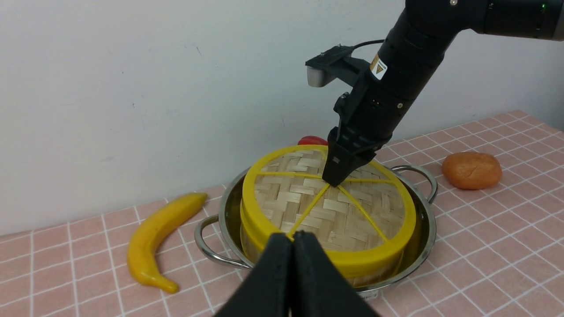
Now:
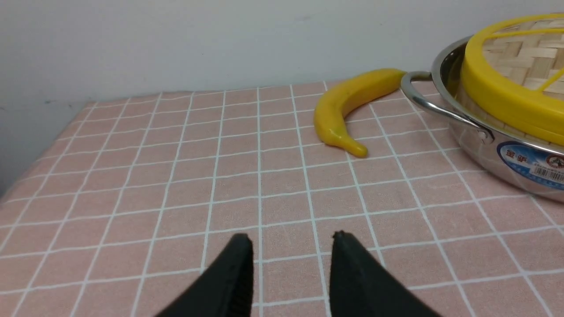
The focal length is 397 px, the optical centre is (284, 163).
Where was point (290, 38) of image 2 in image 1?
[95, 176]
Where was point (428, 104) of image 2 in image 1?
[213, 256]
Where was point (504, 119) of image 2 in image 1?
hidden
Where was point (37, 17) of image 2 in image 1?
out of view
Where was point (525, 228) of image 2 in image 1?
out of view
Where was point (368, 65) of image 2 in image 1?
[174, 186]
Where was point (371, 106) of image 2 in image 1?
[179, 231]
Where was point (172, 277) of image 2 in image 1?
out of view
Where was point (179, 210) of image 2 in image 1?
out of view
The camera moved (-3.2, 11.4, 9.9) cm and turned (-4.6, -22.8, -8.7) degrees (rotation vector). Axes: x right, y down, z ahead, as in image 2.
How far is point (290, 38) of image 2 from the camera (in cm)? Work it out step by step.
Same point in image 1: (95, 176)
Lens distortion: small
With the camera's turn undone = (95, 176) rotated by (4.6, 22.8, 8.7) degrees = (267, 129)
Disparity in y = 129 - 38 = 91 px
Pixels from centre = 129 - 163 = -34 px
Depth = (focal length * move down - pixels from centre * move ahead) / disparity = (397 * 11.4 - (-34) * 9.9) / 91 = (4525.8 - (-336.6)) / 91 = 4862.4 / 91 = 53.4 cm
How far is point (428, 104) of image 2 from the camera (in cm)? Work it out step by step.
Same point in image 1: (213, 256)
Lens distortion: small
With the camera's turn undone = (213, 256) rotated by (4.6, 22.8, 8.7) degrees = (362, 223)
Disparity in y = 223 - 104 = 119 px
Pixels from centre = 223 - 163 = 60 px
Depth = (focal length * move down - pixels from centre * move ahead) / disparity = (397 * 11.4 - 60 * 9.9) / 119 = (4525.8 - 594) / 119 = 3931.8 / 119 = 33.0 cm
